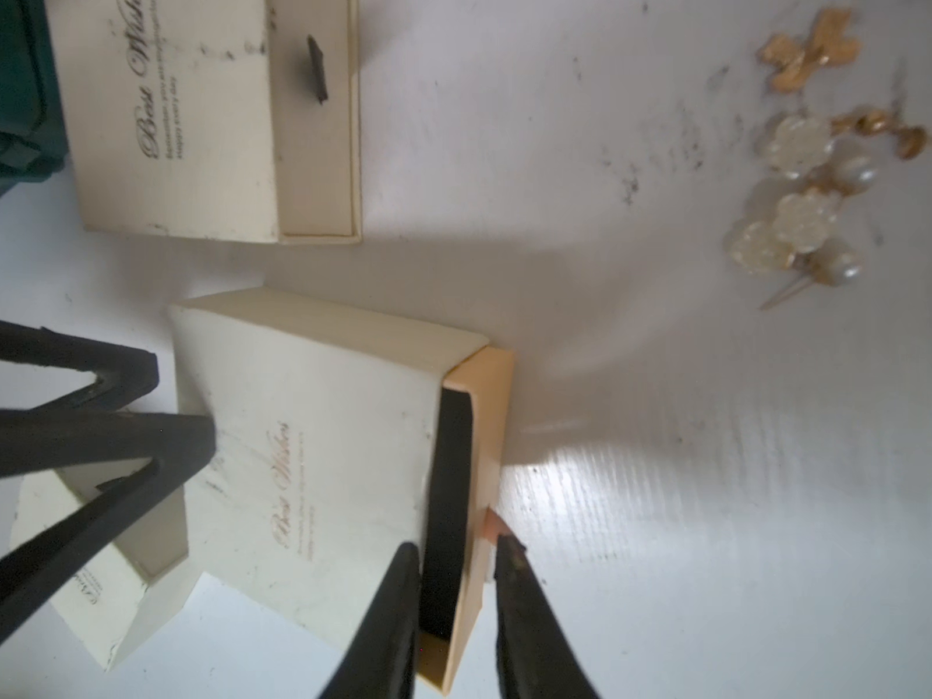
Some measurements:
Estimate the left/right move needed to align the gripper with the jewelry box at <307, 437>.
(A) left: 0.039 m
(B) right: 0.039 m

A

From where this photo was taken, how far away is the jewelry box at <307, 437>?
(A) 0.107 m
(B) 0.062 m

A

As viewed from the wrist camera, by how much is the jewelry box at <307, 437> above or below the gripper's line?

up: 0.019 m

